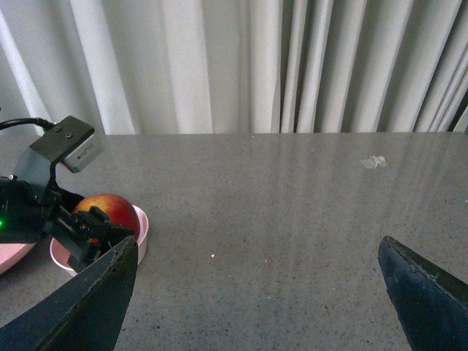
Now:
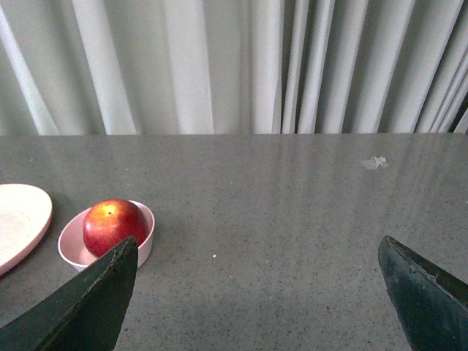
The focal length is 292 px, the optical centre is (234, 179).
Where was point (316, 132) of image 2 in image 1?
[316, 131]
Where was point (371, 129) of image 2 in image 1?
[370, 128]
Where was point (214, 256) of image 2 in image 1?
[213, 255]
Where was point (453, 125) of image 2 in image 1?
[452, 124]
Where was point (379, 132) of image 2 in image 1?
[379, 131]
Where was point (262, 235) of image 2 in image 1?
[260, 235]
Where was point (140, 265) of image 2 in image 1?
[138, 265]
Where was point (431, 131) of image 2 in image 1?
[430, 130]
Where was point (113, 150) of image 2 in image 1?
[112, 150]
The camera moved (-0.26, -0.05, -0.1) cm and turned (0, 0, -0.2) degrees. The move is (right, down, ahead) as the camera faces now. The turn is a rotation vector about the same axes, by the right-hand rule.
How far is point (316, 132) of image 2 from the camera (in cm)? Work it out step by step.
Match in image 1: (316, 131)
Lens distortion: small
Without the rotation = (316, 131) rotated by (0, 0, 0.2) degrees = (316, 131)
Shift in y = 131 - 132 = -1 px, too small to triangulate
Depth: about 72.1 cm
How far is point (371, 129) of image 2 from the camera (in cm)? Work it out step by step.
Match in image 1: (370, 128)
Lens distortion: small
Without the rotation = (370, 128) rotated by (0, 0, 0.2) degrees = (370, 128)
Shift in x = 370 - 371 = -1 px, too small to triangulate
Depth: about 70.0 cm
